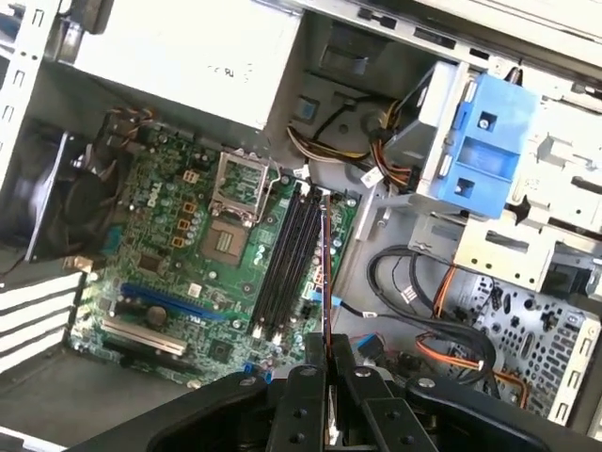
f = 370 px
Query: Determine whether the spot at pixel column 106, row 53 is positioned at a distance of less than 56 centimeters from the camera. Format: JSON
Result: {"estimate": true}
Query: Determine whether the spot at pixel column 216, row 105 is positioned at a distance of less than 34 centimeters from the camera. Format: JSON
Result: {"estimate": true}
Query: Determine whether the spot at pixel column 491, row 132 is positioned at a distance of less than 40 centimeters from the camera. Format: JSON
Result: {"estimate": true}
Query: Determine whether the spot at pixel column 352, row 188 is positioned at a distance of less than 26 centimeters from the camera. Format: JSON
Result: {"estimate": false}
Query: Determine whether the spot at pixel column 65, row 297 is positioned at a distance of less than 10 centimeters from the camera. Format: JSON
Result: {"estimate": false}
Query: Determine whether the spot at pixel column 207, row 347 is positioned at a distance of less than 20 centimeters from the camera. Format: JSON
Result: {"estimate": false}
